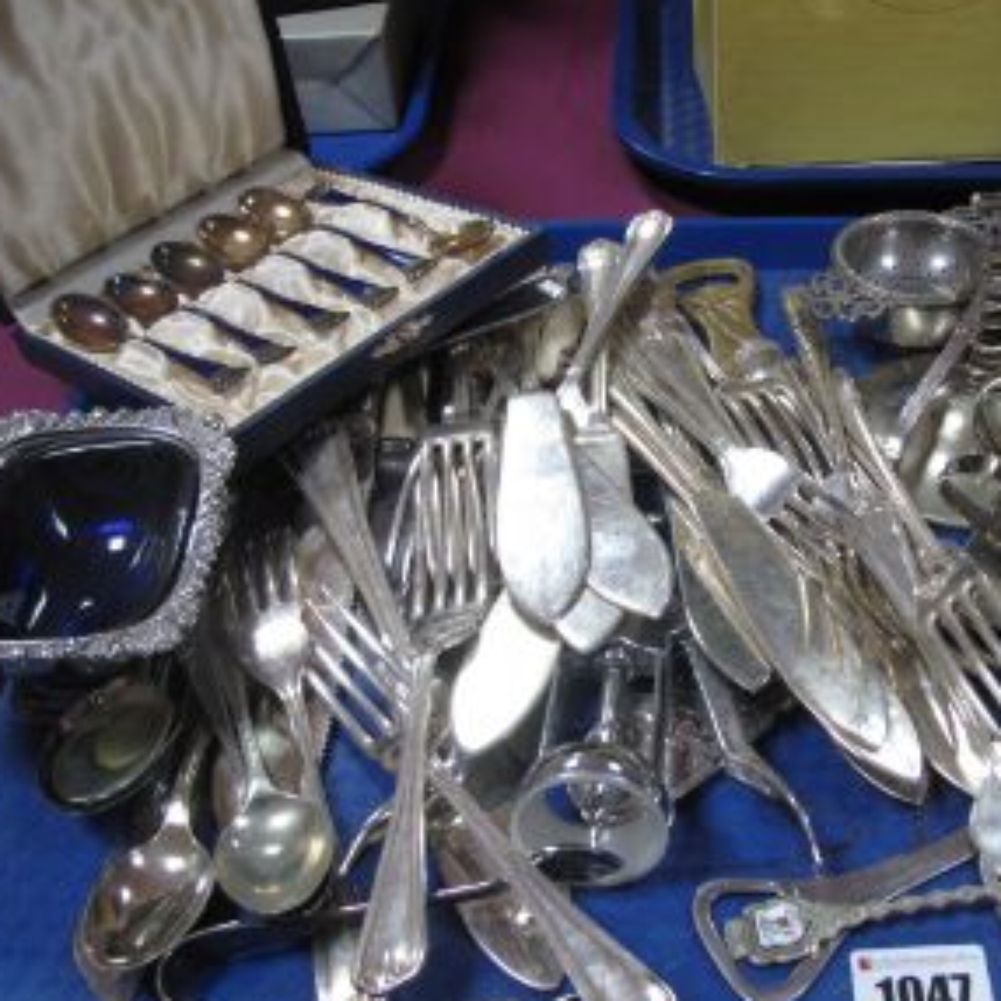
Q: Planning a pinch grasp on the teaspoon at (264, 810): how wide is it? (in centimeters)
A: About 2.8 cm.
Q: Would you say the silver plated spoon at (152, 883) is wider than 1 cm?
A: Yes.
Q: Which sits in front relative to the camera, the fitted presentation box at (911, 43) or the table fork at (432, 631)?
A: The table fork.
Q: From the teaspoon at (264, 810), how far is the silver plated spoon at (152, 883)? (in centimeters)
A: About 3.4 cm.
